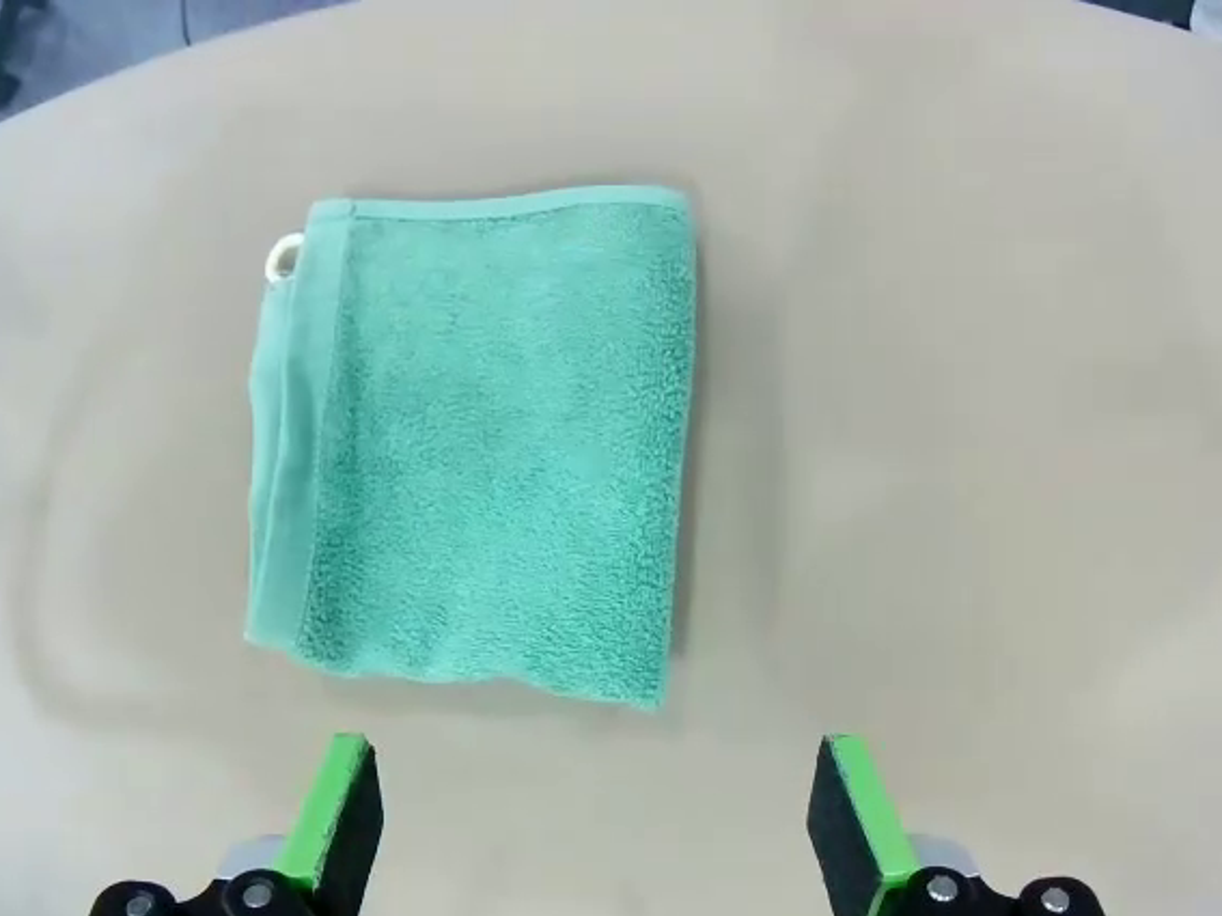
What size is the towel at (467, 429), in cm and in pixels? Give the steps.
True size ~ 19.6 cm
Opposite edges: (446, 681), (488, 198)
Apparent size = sqrt((488 - 446)**2 + (681 - 198)**2) = 485 px
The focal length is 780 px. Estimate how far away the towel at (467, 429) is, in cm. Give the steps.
Depth = focal length * true size / apparent size = 780 * 19.6 / 485 = 31.5 cm
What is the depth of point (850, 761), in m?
0.116
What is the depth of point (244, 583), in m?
0.337
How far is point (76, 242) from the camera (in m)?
0.335
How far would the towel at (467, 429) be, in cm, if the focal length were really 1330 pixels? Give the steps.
Depth = focal length * true size / apparent size = 1330 * 19.6 / 485 = 53.7 cm
